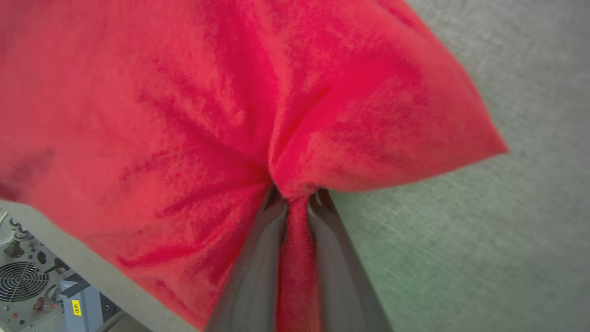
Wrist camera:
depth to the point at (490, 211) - 7.6cm
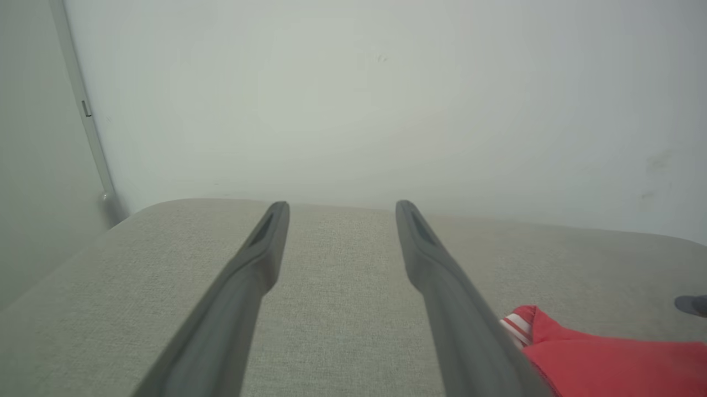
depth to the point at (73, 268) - 30.1cm
